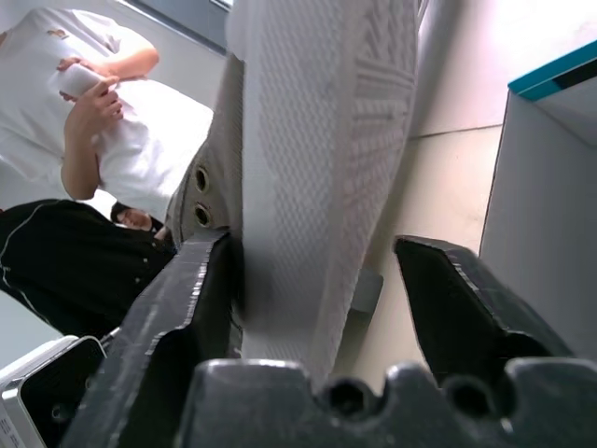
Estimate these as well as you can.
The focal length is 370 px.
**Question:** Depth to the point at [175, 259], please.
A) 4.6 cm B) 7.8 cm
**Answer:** B) 7.8 cm

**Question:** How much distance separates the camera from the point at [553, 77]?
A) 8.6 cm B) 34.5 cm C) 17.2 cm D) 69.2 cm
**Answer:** C) 17.2 cm

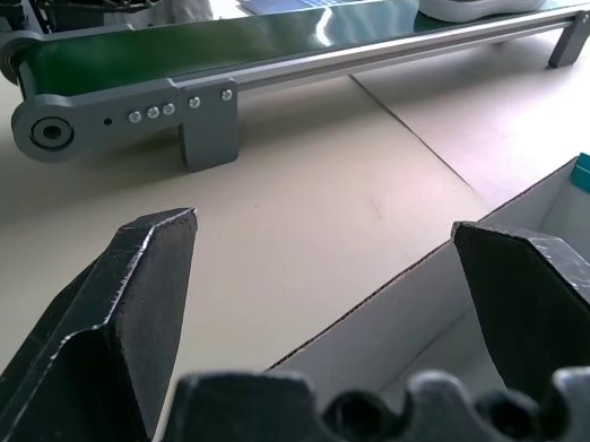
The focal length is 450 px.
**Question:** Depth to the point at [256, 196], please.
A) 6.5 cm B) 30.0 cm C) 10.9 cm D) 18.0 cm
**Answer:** B) 30.0 cm

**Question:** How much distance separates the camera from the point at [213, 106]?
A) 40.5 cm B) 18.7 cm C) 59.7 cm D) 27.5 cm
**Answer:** D) 27.5 cm

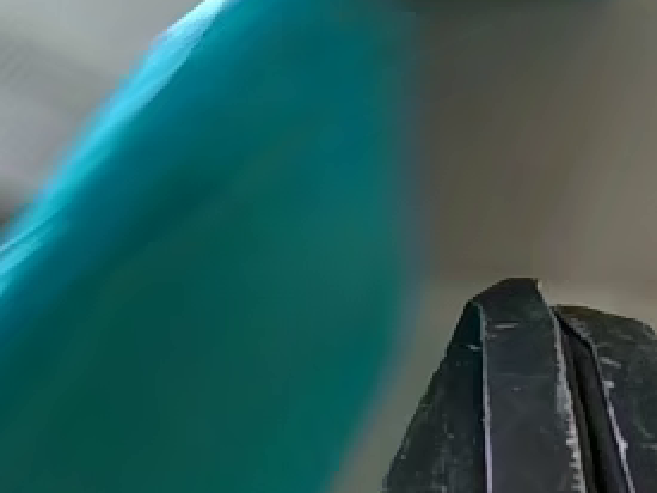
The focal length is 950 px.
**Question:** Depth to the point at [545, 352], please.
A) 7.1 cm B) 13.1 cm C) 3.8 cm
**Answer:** A) 7.1 cm

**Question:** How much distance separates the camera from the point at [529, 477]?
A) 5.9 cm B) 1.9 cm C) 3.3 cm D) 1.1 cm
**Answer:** A) 5.9 cm

